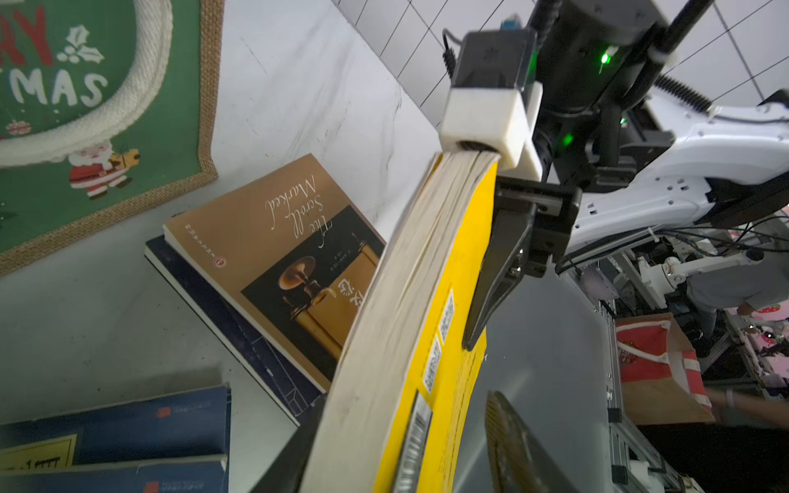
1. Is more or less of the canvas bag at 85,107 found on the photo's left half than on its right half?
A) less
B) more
B)
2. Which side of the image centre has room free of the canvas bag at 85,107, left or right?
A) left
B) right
B)
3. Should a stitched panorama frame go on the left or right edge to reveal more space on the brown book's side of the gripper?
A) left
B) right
A)
